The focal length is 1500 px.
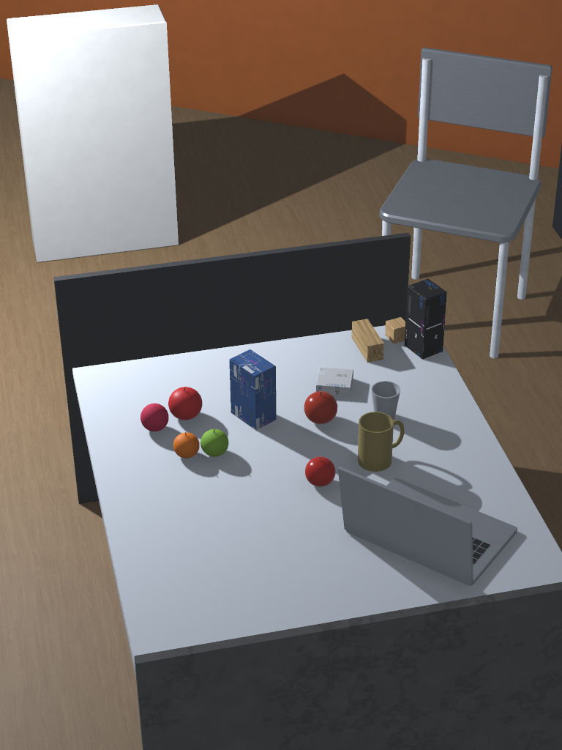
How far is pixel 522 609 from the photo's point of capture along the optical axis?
287.1 centimetres

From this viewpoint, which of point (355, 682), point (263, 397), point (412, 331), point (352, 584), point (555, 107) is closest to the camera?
point (355, 682)

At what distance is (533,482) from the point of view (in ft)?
14.248

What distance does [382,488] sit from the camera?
3.059 m

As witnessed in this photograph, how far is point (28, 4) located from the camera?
6.408 metres

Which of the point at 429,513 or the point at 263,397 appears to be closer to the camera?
the point at 429,513

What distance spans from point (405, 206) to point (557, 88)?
1332mm

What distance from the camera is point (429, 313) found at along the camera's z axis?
3704mm

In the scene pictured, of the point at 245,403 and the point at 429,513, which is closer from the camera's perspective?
the point at 429,513

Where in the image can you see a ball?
[154, 417]

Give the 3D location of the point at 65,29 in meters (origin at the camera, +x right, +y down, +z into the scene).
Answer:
(-0.708, -1.133, 4.914)

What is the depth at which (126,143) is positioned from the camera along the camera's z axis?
5.182 metres

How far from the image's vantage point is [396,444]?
3443mm

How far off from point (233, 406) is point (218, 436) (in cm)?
16.3

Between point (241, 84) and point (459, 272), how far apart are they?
58.97 inches

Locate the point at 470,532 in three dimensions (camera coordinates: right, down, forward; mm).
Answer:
(378, 313, 2982)

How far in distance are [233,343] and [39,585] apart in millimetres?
834

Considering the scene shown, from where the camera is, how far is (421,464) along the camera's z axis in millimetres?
3430

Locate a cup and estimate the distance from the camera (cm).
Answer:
[386, 397], 350.5 cm
